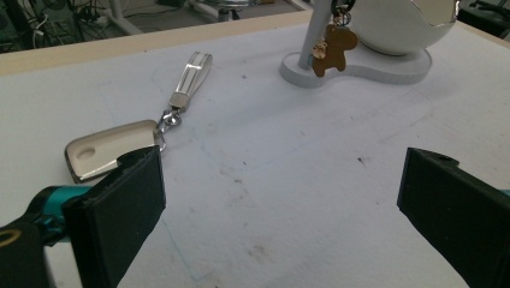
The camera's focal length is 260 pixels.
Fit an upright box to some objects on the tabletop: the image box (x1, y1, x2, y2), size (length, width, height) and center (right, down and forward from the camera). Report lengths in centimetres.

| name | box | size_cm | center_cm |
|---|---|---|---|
| silver key fob | [65, 52, 212, 184] | [17.2, 4.8, 2.0] | [-8.1, -2.9, 22.9] |

